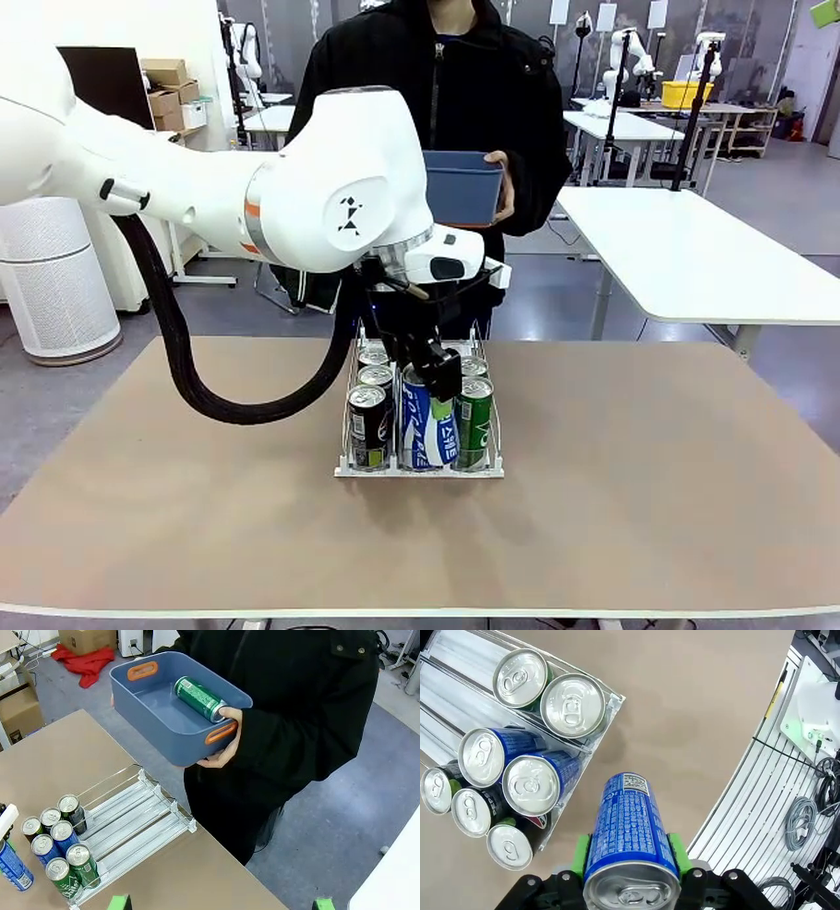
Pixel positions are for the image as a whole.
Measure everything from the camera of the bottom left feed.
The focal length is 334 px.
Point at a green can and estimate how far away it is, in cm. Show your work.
Position in the image: (199, 699)
Endpoints: (192, 709), (207, 689)
Apparent span = √((207 − 192)² + (709 − 689)²) = 25 px
True span ≈ 5.5 cm
Depth = focal length × true span ÷ apparent span = 334 × 5.5 ÷ 25 = 73.5 cm
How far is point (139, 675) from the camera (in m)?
0.716
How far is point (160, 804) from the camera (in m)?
0.905
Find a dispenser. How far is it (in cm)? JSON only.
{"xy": [135, 825], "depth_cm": 85.8}
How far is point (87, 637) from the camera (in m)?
2.609
